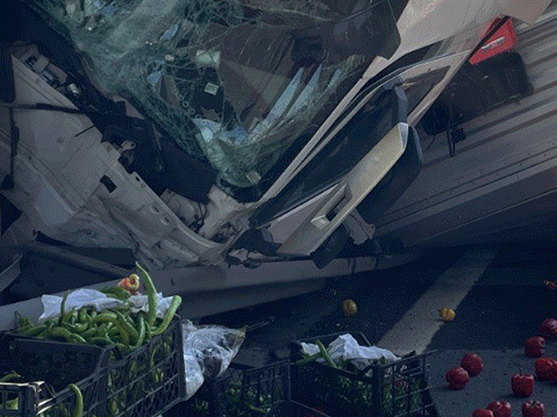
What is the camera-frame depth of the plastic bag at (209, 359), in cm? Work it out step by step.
Edges: (187, 319), (187, 399)
Actual size parallel to the image plane ≈ 31.5 cm
Apparent size = 399 − 319 = 80 px
Focal length ≈ 1080 px
Distance from the camera = focal length × actual size ÷ apparent size = 1080 × 31.5 ÷ 80 = 425.2 cm
